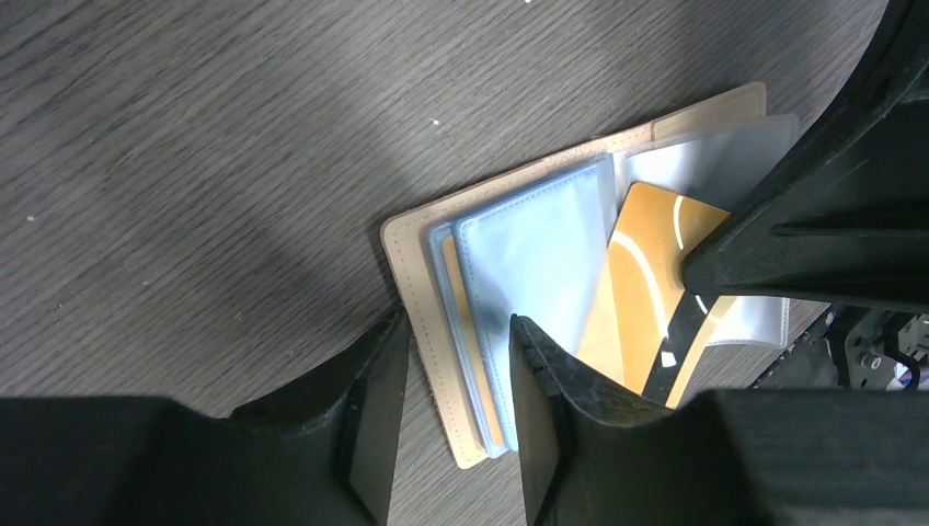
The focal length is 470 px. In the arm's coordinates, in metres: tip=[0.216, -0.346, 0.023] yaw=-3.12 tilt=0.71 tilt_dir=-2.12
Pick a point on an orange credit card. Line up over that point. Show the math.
Orange credit card: at (639, 269)
Where the gripper would land: (446, 314)
Gap right in the picture ≈ 0.076 m
Gap up in the picture ≈ 0.007 m
Picture right, in the arm's axes = (cos(yaw), sin(yaw)) = (cos(-3.12), sin(-3.12)) = (-1.000, -0.022)
Picture up, in the arm's axes = (-sin(yaw), cos(yaw)) = (0.022, -1.000)
Move = gap right * picture right + gap up * picture up = 0.076 * (-1.000, -0.022) + 0.007 * (0.022, -1.000) = (-0.076, -0.009) m
New position = tip + move = (0.216, -0.346) + (-0.076, -0.009) = (0.140, -0.355) m
Distance to move = sqrt((-0.076)^2 + (-0.009)^2) = 0.077 m
Already lined up (within 0.02 m)? 0.077 >= 0.02, so no
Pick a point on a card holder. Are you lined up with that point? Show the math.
Card holder: at (408, 251)
Where the gripper would land: (446, 314)
Gap right in the picture ≈ -0.013 m
Gap up in the picture ≈ 0.022 m
Picture right, in the arm's axes = (cos(yaw), sin(yaw)) = (cos(-3.12), sin(-3.12)) = (-1.000, -0.022)
Picture up, in the arm's axes = (-sin(yaw), cos(yaw)) = (0.022, -1.000)
Move = gap right * picture right + gap up * picture up = -0.013 * (-1.000, -0.022) + 0.022 * (0.022, -1.000) = (0.013, -0.022) m
New position = tip + move = (0.216, -0.346) + (0.013, -0.022) = (0.229, -0.368) m
Distance to move = sqrt(0.013^2 + (-0.022)^2) = 0.026 m
Lined up (within 0.02 m)? 0.026 >= 0.02, so no
